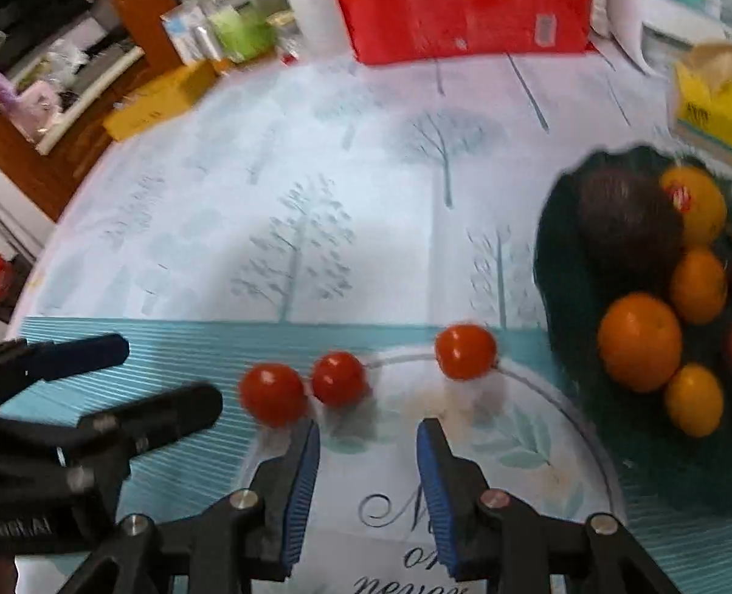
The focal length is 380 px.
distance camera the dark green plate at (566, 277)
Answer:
That's 0.165 metres.
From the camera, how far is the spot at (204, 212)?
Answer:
The camera is 0.291 metres from the spot at (204, 212).
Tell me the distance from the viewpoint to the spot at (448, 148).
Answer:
The depth is 0.260 metres.
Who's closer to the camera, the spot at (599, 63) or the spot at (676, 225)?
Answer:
Going with the spot at (676, 225).
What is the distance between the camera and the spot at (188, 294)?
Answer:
About 0.246 metres.
